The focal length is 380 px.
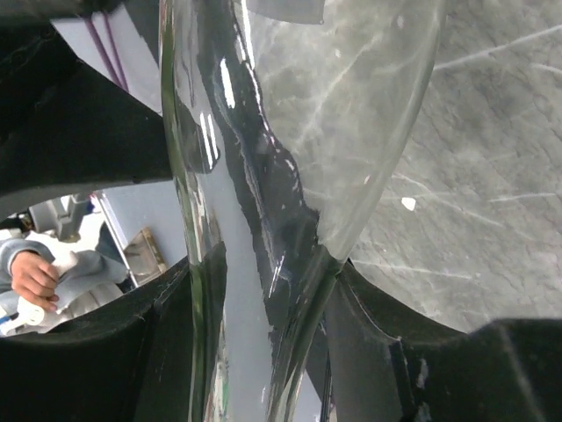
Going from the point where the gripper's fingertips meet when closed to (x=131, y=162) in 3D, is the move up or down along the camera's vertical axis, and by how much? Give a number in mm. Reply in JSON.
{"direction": "up", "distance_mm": 38}

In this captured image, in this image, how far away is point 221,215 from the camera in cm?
10.0

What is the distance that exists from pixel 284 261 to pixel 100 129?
106mm

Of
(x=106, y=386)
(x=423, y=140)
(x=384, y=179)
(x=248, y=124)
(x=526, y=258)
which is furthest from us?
(x=384, y=179)

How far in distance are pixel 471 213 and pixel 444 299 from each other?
0.213 ft

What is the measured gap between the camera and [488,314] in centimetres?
23.1

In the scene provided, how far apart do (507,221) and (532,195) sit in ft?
0.06

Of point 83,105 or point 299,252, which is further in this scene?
point 83,105

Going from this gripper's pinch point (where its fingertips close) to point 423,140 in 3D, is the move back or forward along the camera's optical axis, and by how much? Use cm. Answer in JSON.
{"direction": "forward", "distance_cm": 7.8}

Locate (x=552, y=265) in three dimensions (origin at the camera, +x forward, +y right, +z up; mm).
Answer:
(197, 142, -28)

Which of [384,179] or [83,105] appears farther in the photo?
[384,179]

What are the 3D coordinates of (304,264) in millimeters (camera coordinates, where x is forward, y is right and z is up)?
(102, 6, -14)

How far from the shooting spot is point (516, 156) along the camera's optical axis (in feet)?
0.63

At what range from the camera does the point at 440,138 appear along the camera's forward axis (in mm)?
219

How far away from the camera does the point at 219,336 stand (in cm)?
11.1

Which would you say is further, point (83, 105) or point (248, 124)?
point (83, 105)

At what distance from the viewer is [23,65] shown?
148mm

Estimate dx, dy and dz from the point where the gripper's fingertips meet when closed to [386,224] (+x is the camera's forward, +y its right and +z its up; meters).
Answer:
(0.117, 0.080, 0.009)

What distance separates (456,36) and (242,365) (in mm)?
190

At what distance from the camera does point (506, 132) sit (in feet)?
0.63

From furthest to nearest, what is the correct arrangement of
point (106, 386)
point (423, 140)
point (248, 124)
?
1. point (423, 140)
2. point (248, 124)
3. point (106, 386)

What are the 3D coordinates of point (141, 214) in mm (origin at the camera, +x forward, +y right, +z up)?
(606, -222, -5)

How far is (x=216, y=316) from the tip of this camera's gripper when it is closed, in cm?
4.3

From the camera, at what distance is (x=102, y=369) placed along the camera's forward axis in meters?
0.06

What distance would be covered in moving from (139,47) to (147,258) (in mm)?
329

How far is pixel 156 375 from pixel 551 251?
7.95 inches

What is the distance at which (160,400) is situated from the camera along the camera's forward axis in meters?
0.09
